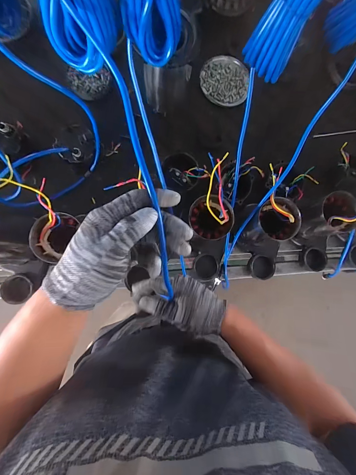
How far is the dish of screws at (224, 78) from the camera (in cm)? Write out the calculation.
Edges: (224, 55), (224, 107)
Real span: about 15.0 cm
Apparent span = 107 - 55 = 52 px
Focal length: about 240 px
Distance = focal length * real span / apparent span = 240 * 15.0 / 52 = 69.2 cm
